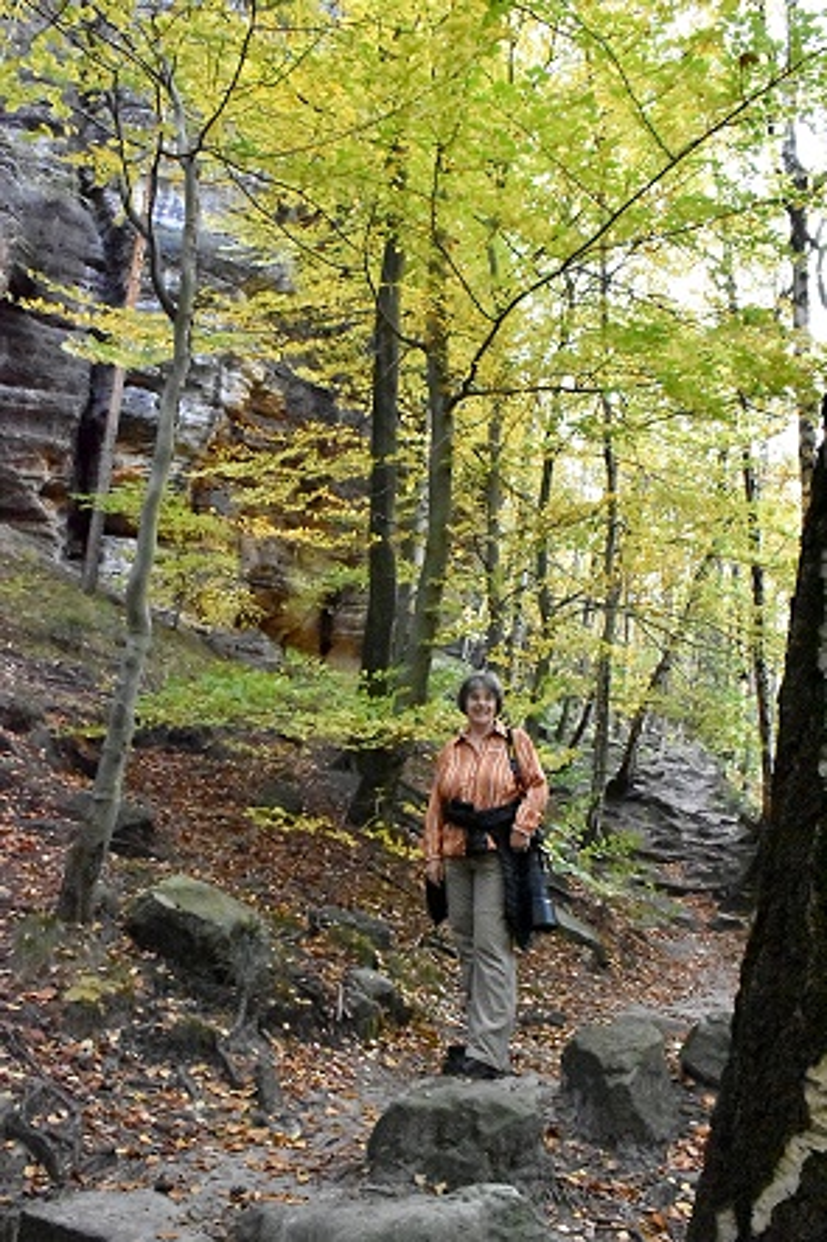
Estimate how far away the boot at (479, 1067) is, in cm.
379.0
